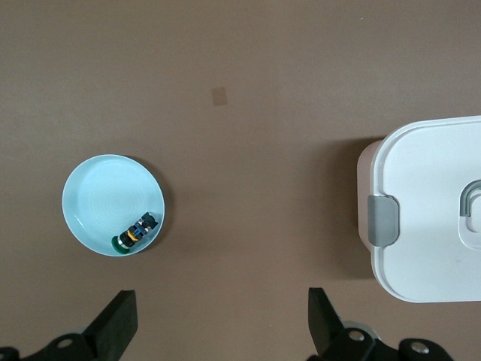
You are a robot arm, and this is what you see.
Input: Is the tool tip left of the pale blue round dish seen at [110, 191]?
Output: no
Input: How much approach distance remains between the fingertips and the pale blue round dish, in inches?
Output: 14 inches
